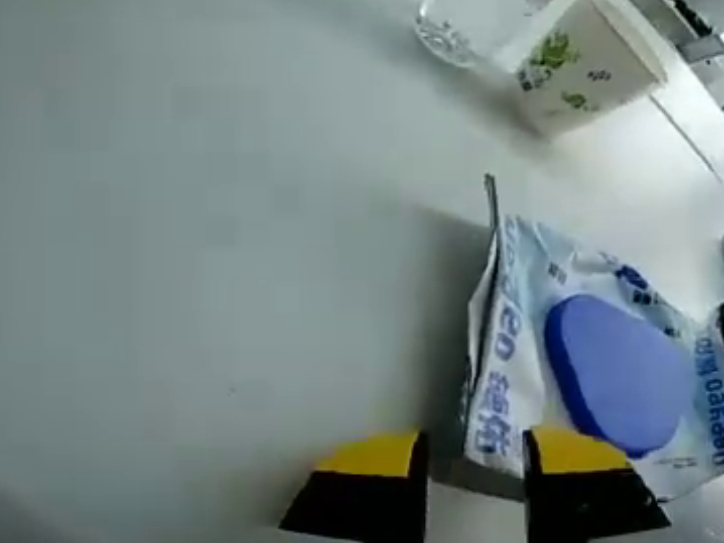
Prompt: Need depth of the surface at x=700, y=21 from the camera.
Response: 2.184 m

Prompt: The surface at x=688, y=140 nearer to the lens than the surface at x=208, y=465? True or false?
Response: false

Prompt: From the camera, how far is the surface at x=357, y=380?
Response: 0.130 m

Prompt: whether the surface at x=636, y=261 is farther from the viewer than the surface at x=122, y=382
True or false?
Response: true

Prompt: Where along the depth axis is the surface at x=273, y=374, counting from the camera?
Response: 0.121 m

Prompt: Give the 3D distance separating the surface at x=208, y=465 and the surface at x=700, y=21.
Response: 3.999 m

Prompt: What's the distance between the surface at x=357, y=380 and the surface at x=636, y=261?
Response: 0.203 m

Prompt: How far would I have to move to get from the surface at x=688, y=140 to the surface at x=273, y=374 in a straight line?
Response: 0.592 m

